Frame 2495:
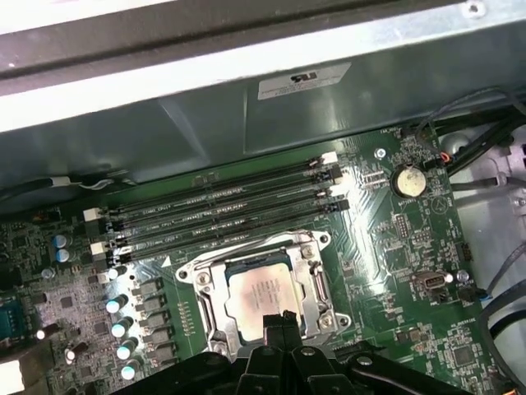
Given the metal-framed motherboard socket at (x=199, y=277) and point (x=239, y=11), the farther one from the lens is the metal-framed motherboard socket at (x=199, y=277).
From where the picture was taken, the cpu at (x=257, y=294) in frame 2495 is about 20.4 cm away.
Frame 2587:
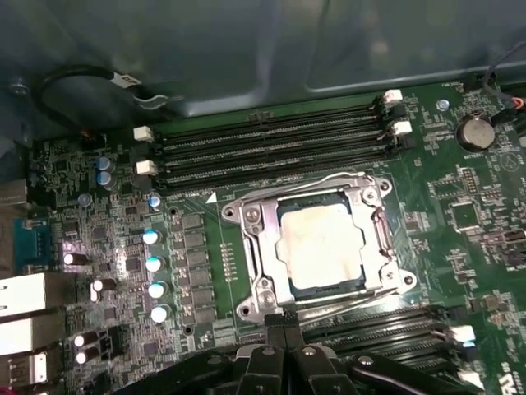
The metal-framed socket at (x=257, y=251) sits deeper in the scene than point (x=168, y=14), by 5.5 cm.
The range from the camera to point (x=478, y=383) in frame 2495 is 21.8 cm.
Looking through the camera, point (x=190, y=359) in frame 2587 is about 10.4 cm away.
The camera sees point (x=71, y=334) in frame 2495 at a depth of 20.2 cm.
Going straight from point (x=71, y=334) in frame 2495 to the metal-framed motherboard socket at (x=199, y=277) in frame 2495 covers 8.7 cm.
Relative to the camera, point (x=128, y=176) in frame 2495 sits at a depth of 19.7 cm.
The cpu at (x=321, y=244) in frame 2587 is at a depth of 18.0 cm.
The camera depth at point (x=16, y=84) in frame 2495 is 6.3 cm.
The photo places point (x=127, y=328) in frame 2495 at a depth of 20.3 cm.
